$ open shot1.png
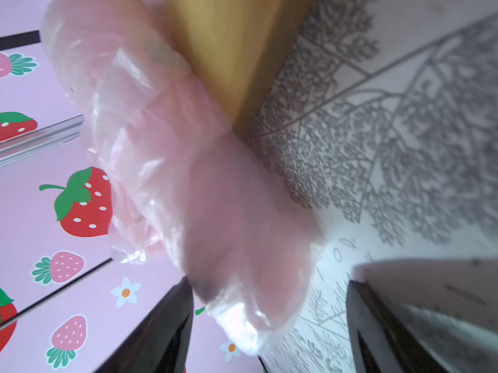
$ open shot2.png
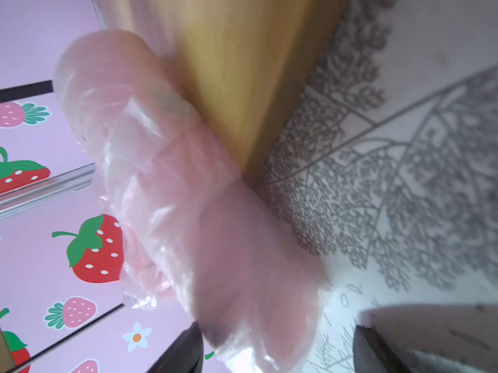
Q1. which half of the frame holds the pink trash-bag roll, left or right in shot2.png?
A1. left

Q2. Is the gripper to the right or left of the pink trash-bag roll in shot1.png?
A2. right

